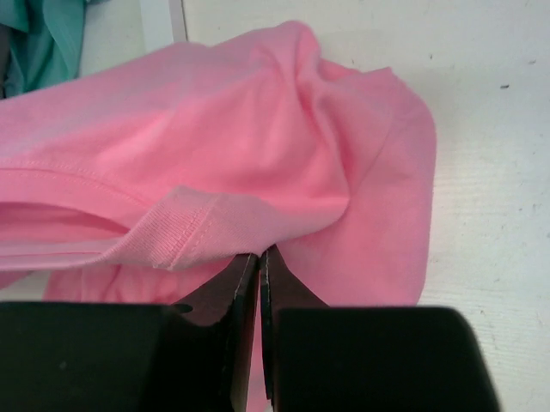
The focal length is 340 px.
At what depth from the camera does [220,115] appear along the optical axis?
0.635ft

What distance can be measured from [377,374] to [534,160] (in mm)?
244

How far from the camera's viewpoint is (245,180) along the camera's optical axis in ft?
0.646

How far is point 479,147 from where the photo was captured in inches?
8.68

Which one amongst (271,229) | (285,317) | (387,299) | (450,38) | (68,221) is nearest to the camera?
(285,317)

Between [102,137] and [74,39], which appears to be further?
[74,39]

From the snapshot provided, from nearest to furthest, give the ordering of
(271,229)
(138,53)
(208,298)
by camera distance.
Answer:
(208,298)
(271,229)
(138,53)

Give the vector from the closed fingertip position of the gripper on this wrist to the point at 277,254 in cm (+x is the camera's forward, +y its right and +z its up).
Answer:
(-2.5, 0.7, 0.1)

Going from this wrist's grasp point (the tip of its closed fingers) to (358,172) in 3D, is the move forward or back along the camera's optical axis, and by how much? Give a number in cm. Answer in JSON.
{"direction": "forward", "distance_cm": 5.6}

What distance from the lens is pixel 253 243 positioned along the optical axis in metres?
0.152

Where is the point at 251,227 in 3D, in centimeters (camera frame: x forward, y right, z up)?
(15.7, -1.1, -0.7)

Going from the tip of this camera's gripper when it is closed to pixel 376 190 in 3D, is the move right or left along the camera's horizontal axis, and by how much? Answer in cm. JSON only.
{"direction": "right", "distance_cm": 6.8}

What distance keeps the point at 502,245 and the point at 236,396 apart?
0.687ft

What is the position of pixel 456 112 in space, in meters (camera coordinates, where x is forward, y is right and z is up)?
(0.225, 0.122, 0.066)

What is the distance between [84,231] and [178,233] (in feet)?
0.252

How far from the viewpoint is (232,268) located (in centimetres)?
10.8

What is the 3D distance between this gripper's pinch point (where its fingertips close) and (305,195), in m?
0.059

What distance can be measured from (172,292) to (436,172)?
0.197 meters

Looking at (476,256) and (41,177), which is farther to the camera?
(476,256)

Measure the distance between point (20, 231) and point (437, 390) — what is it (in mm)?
214

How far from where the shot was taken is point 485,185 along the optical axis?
219mm

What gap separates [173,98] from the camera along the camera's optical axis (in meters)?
0.195

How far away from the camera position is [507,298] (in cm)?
21.2

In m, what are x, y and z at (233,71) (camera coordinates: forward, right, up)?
(0.205, -0.026, 0.085)

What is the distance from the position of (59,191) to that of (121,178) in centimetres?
3.0

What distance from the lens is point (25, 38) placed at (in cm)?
30.6
